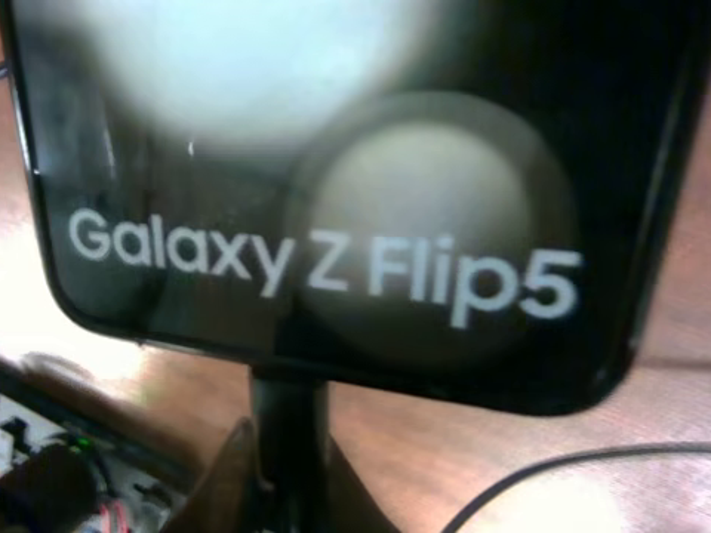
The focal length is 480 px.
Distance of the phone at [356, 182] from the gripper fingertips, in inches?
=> 2
